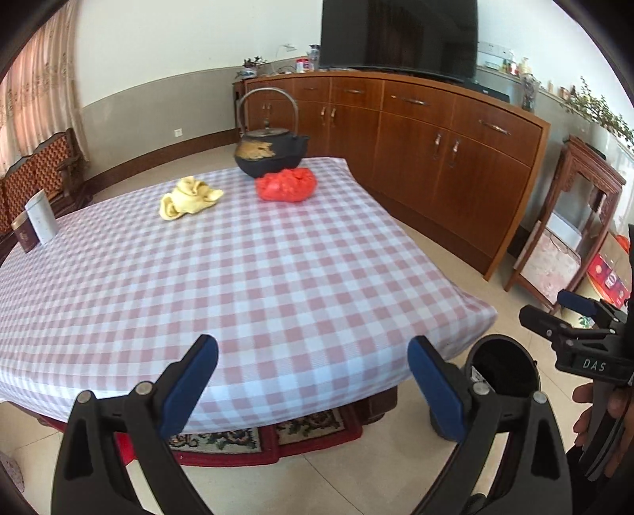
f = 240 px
The length of the crumpled red bag is about 9.8 cm.
Out of the long wooden sideboard and the crumpled red bag, closest to the camera is the crumpled red bag.
For the crumpled yellow wad versus the black iron kettle, the deeper object is the black iron kettle.
The estimated depth of the checked table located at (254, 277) from the camera is 26.1 cm.
